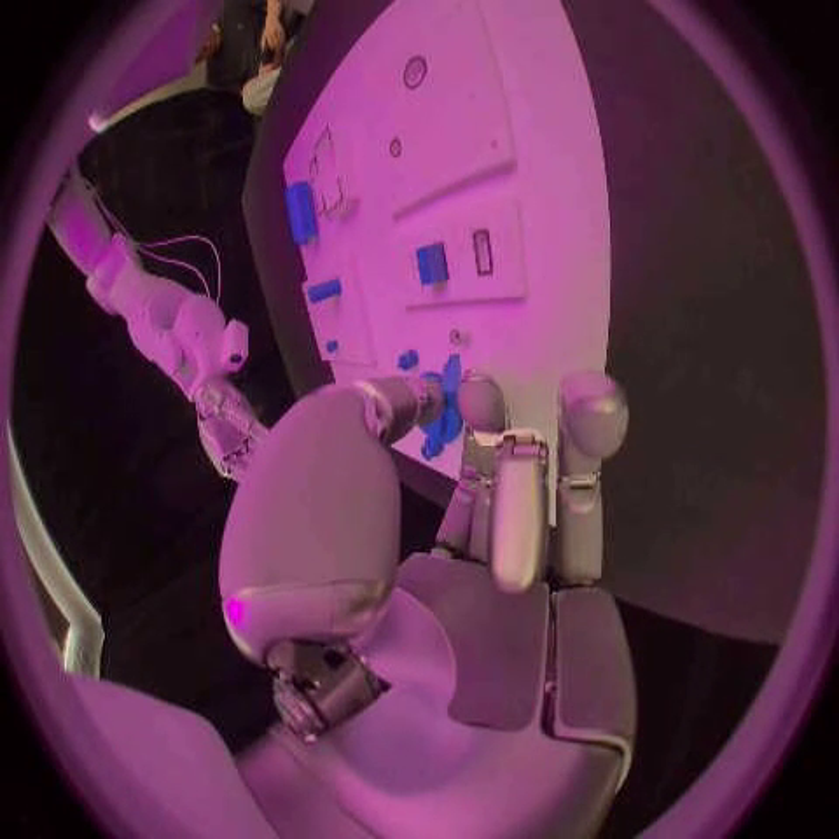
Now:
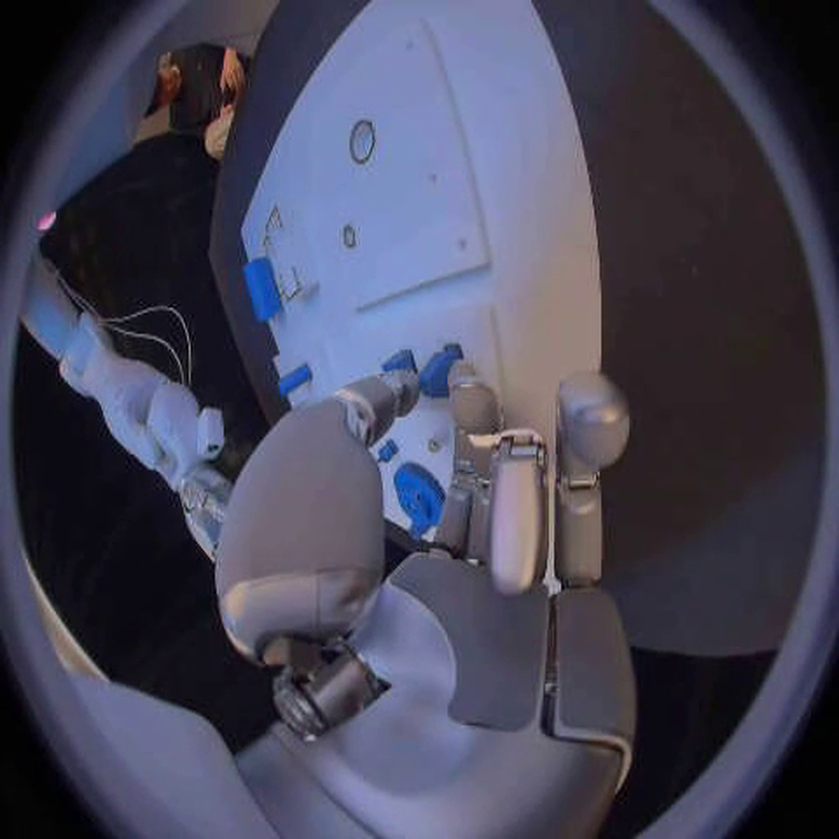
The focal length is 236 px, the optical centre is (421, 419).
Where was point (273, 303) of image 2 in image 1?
[309, 225]
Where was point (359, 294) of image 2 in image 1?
[398, 197]
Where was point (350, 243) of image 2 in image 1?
[395, 153]
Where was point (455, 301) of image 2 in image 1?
[485, 196]
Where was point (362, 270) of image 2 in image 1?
[404, 175]
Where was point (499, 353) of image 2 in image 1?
[523, 240]
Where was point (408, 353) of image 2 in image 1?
[439, 242]
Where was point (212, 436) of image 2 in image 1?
[236, 347]
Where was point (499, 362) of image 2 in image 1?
[523, 247]
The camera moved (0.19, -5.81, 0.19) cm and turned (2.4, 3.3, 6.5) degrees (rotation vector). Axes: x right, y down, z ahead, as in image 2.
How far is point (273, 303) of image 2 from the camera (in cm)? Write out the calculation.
Match in image 1: (309, 225)
Lens distortion: too large to triangulate
Estimated depth ≈ 22.6 cm
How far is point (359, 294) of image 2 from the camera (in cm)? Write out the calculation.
Match in image 1: (398, 197)
Lens distortion: too large to triangulate
Estimated depth ≈ 15.4 cm
